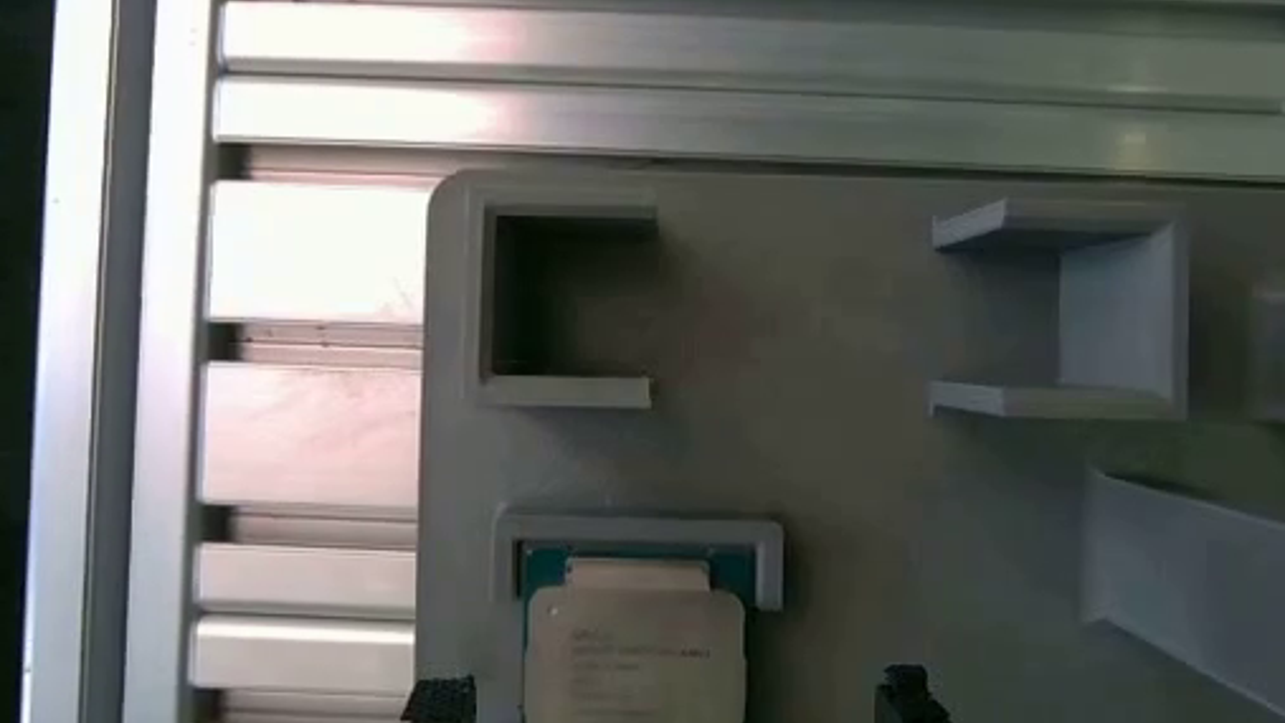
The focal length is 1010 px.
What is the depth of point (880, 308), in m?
0.214
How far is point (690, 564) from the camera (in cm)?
20.0
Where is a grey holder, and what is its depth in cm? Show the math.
Pixel: (1116, 257)
Edges: (1058, 418), (1061, 202)
Span in the image = √((1061 − 1058)² + (418 − 202)²) = 216 px
Real span ≈ 3.8 cm
Depth = focal length × real span ÷ span in the image = 1010 × 3.8 ÷ 216 = 17.8 cm
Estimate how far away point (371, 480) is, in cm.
22.1
